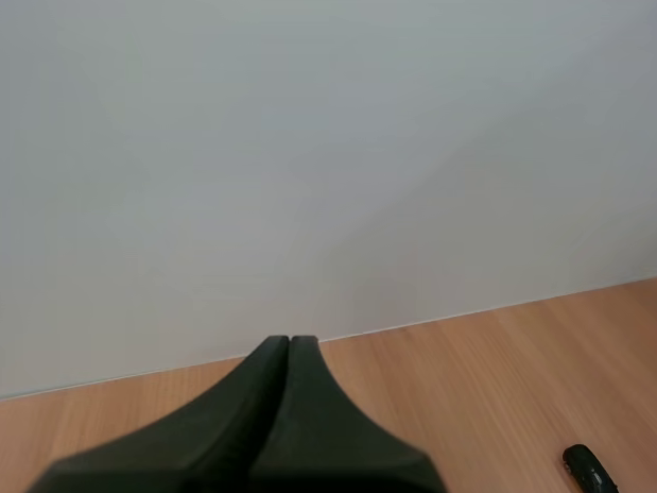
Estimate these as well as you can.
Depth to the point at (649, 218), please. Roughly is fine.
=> around 52 cm
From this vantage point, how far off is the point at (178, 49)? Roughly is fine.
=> around 28 cm
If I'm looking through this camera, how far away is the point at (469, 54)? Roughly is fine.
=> around 33 cm
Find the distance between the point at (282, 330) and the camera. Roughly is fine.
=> around 50 cm
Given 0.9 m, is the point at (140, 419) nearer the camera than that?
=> yep
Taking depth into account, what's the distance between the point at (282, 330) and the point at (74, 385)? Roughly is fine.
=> around 25 cm
